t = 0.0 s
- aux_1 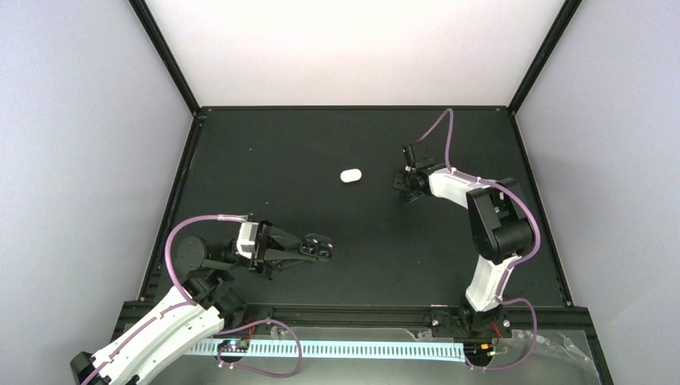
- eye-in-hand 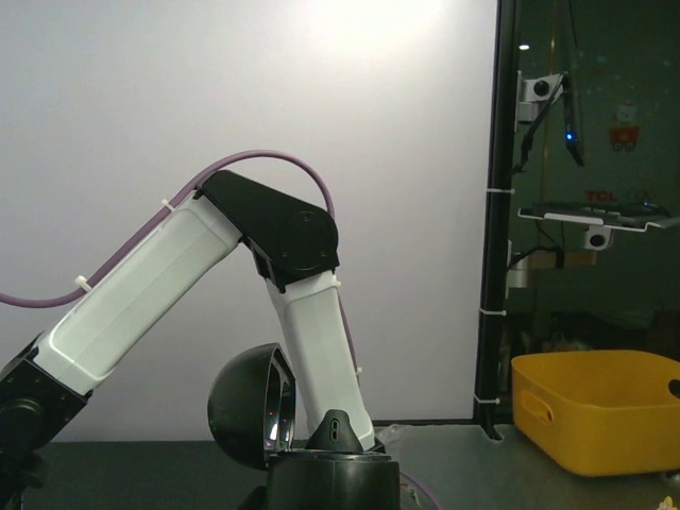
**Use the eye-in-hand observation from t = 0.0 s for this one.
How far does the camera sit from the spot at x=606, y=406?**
87.8cm

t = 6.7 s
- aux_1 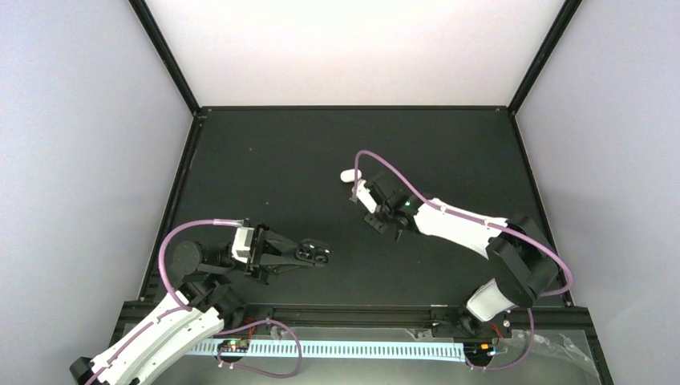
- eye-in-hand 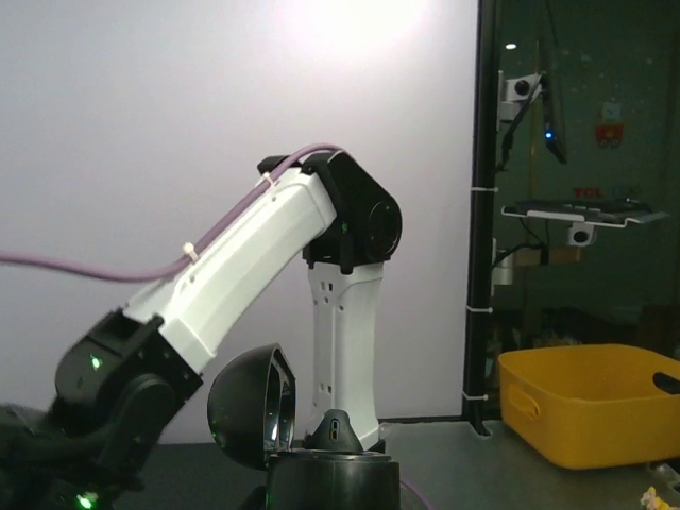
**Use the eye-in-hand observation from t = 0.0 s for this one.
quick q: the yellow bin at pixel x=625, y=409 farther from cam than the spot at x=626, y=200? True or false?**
false

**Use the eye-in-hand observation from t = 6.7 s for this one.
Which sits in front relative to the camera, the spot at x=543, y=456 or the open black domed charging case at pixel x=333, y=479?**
the open black domed charging case at pixel x=333, y=479

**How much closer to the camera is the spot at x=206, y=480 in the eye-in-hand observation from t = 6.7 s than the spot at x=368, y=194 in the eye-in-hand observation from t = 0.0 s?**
12.3cm

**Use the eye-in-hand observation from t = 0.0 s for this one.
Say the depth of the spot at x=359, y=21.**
73.8cm

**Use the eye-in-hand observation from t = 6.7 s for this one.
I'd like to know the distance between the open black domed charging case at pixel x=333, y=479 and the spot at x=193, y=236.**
47.0cm

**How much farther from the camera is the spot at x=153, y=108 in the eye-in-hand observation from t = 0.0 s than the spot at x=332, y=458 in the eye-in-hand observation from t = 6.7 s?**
28.3cm

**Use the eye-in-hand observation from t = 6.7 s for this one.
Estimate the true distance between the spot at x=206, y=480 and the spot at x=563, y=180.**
262.3cm

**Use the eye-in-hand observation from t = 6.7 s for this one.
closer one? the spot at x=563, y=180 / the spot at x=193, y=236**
the spot at x=193, y=236

